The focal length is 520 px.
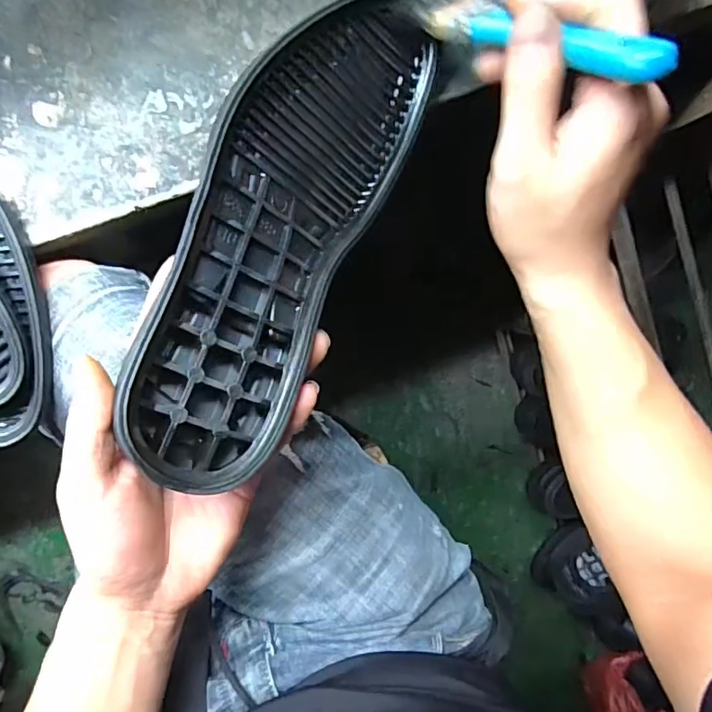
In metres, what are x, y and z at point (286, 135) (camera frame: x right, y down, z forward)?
(-0.041, -0.122, 0.295)

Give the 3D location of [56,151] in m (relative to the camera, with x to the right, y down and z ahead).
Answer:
(-0.181, -0.122, 0.303)

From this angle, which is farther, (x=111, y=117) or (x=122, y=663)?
(x=111, y=117)

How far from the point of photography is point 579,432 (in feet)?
1.124

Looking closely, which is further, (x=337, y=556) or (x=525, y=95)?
(x=337, y=556)

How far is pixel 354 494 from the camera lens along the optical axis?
384 millimetres

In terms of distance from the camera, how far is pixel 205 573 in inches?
10.54

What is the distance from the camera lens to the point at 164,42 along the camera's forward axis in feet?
1.033

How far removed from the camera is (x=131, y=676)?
0.853ft

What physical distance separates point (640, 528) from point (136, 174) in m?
0.378

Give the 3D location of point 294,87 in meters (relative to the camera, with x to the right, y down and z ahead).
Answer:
(-0.036, -0.149, 0.298)

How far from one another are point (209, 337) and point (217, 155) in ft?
0.296

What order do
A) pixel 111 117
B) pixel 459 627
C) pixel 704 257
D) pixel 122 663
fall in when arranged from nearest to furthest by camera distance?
1. pixel 122 663
2. pixel 111 117
3. pixel 459 627
4. pixel 704 257

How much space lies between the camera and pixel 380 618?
1.238 ft

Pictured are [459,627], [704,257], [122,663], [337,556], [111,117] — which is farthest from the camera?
[704,257]

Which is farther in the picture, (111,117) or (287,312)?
(111,117)

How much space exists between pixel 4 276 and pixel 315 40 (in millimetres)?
226

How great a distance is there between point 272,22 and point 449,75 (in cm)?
11.6

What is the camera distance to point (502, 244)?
1.010 feet

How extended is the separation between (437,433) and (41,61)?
3.141 ft

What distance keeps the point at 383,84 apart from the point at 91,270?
21.8 centimetres

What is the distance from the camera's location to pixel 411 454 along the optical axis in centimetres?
109.9

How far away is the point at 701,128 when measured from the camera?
0.651m
